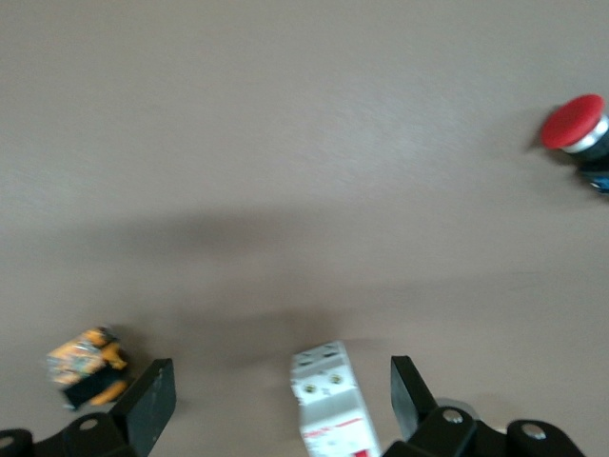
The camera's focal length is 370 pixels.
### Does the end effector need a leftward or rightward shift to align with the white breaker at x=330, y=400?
Right.

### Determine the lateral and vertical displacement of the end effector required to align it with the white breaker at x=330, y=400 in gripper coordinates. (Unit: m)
0.026 metres right, 0.051 metres down.

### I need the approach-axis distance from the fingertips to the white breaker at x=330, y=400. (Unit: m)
About 0.054 metres.

